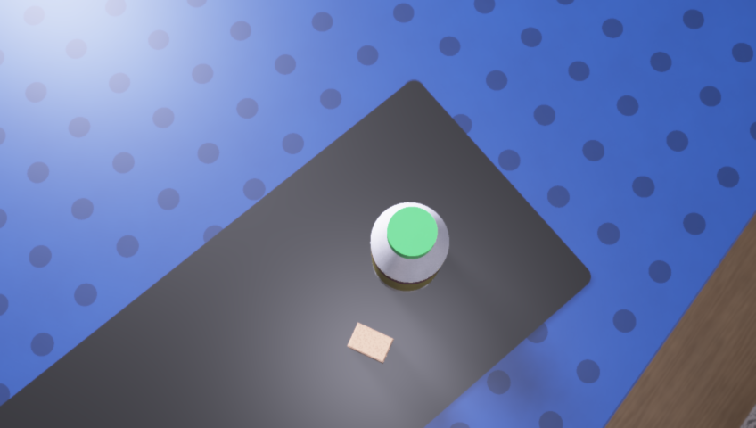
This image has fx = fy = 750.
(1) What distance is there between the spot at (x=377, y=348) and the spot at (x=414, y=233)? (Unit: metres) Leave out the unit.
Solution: 0.088
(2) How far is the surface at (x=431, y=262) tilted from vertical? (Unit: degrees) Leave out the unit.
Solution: 28
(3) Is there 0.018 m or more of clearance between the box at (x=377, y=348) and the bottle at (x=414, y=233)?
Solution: Yes.
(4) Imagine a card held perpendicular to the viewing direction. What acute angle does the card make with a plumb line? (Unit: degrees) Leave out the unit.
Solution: 78
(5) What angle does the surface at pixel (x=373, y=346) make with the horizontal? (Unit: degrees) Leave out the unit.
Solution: 0
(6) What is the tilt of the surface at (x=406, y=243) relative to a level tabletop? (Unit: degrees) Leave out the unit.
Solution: 0
